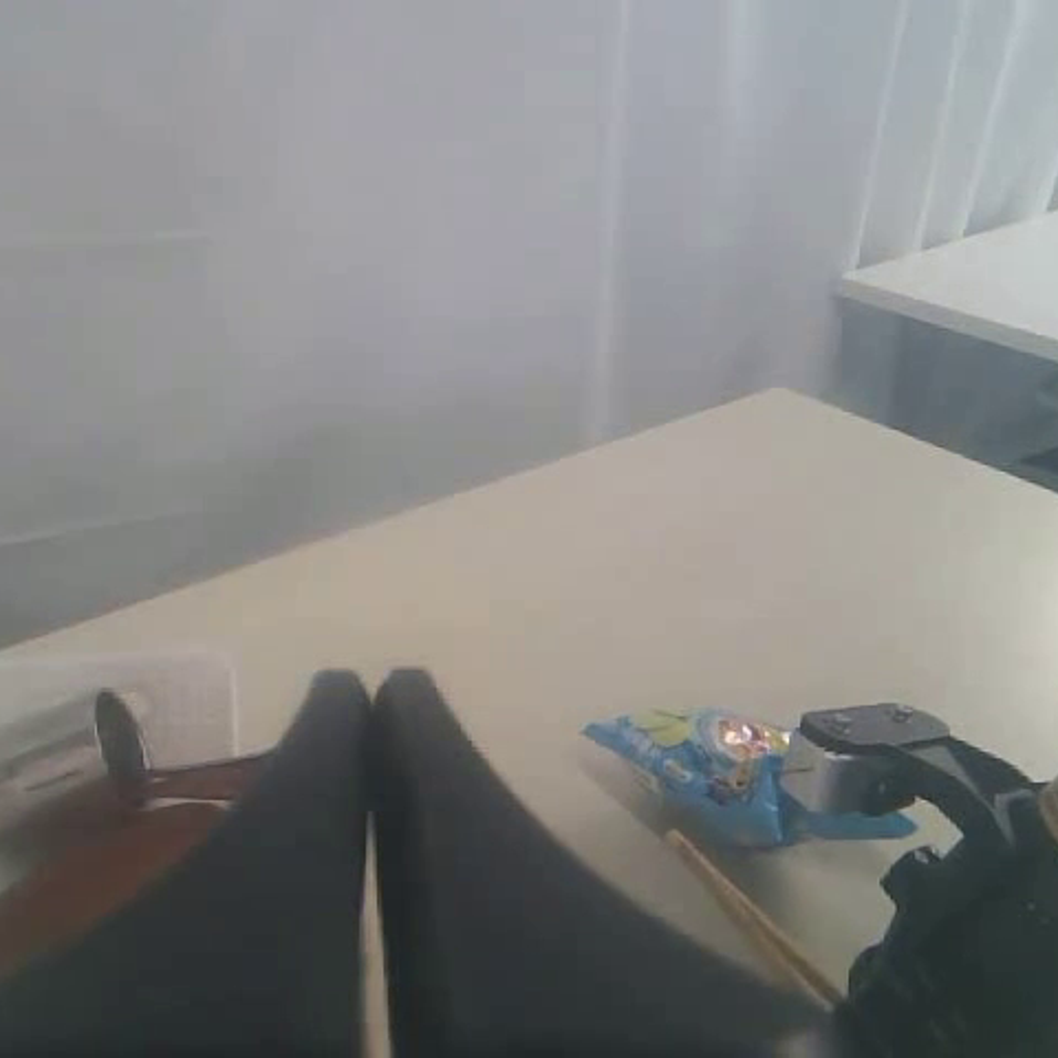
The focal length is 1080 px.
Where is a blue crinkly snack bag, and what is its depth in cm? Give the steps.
Location: (715, 761)
Edges: (712, 832), (782, 730)
Span in the image = √((782 - 712)² + (832 - 730)²) = 124 px
Real span ≈ 6.3 cm
Distance = focal length · real span / span in the image = 1080 · 6.3 / 124 = 54.9 cm
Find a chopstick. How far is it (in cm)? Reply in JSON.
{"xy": [768, 937], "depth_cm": 52.9}
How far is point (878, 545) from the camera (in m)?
0.87
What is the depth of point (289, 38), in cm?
92.8
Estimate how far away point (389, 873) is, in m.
0.10
